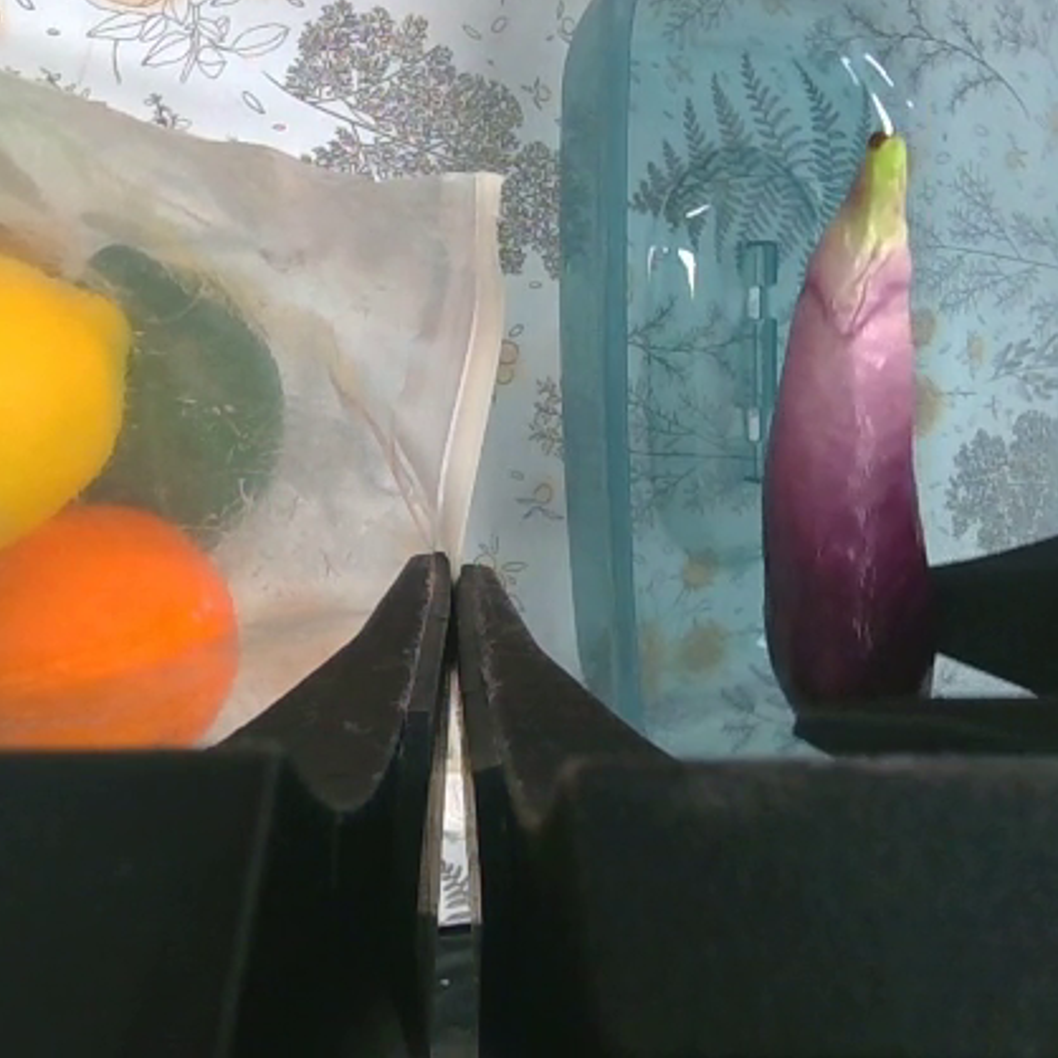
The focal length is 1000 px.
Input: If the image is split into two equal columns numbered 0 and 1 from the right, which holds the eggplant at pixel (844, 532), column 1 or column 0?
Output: column 0
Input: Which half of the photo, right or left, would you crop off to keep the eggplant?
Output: left
